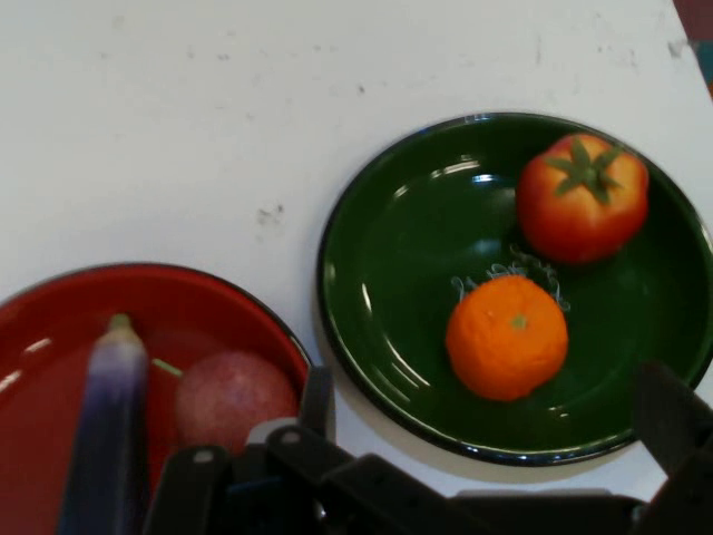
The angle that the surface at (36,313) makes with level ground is 64°.
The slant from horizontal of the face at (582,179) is 4°.
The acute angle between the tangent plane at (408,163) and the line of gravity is 28°.
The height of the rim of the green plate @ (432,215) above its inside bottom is 2.9 centimeters.
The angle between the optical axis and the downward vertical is 28°.
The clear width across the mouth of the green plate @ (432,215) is 20.9 centimeters.
